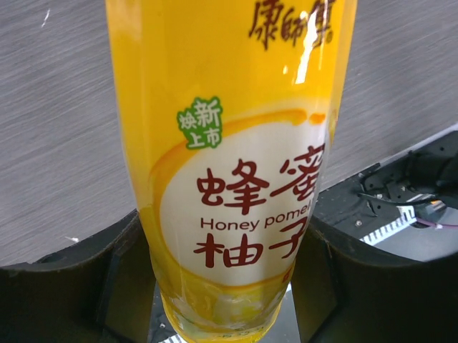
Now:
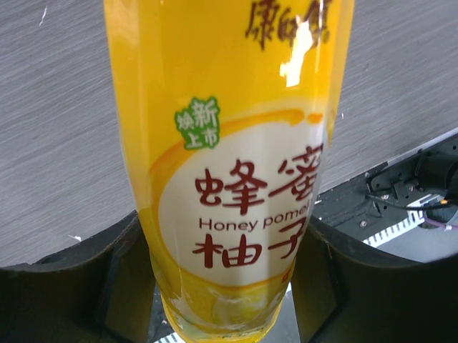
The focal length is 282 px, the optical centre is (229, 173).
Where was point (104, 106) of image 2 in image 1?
[104, 107]
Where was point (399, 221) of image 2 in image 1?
[392, 220]
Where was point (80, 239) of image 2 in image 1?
[77, 240]
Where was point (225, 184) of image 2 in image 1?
moved
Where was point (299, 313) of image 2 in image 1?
on the gripper
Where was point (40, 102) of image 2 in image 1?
[40, 102]
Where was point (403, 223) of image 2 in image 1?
[396, 222]
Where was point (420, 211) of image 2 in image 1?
[412, 211]
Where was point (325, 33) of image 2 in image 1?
moved
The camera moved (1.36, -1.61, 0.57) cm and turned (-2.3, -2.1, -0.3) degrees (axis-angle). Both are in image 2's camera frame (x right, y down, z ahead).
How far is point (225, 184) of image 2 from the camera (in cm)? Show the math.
Match in image 1: it moved, so can't triangulate
Depth ~ 6.7 cm
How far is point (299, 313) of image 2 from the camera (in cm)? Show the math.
Match in image 1: it moves with the camera, so can't triangulate
Depth ~ 11.6 cm
